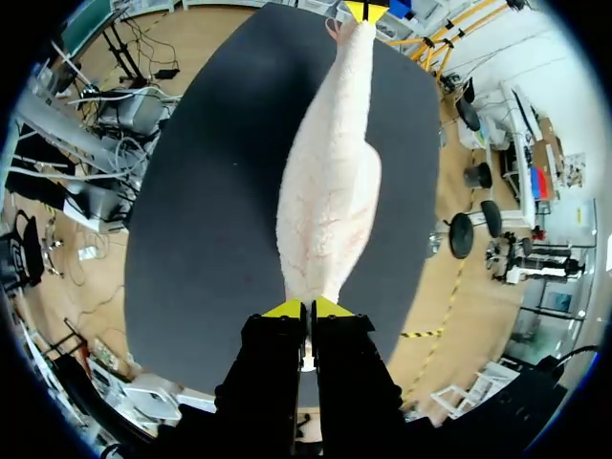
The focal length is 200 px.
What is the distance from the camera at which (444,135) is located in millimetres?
1351

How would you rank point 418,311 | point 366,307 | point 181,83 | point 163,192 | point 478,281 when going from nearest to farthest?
point 163,192, point 366,307, point 181,83, point 418,311, point 478,281

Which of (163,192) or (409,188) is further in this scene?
(409,188)

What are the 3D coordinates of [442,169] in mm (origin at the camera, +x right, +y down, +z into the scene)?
(1059, -466, 1328)

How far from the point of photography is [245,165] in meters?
0.35

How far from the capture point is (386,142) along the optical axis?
0.42 meters

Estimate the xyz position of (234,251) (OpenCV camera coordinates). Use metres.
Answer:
(-0.139, 0.044, 0.348)

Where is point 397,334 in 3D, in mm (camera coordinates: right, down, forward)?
(223, 275, 433)

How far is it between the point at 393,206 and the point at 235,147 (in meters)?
0.36

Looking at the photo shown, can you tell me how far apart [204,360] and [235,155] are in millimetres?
438

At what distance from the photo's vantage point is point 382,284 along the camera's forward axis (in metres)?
0.42

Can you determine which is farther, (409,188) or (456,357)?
(456,357)

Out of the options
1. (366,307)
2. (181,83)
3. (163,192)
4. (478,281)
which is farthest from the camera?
(478,281)

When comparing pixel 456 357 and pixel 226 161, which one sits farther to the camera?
pixel 456 357

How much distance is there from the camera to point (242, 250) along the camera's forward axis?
1.152 ft

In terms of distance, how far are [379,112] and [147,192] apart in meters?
0.56

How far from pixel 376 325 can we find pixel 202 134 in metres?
0.57

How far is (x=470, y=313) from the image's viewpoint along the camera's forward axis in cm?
149.3

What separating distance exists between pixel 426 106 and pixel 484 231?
1864mm

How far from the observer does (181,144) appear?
321 mm

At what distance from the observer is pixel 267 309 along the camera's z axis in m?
0.36

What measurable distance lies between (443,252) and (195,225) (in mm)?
1634

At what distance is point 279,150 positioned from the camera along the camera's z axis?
0.37m
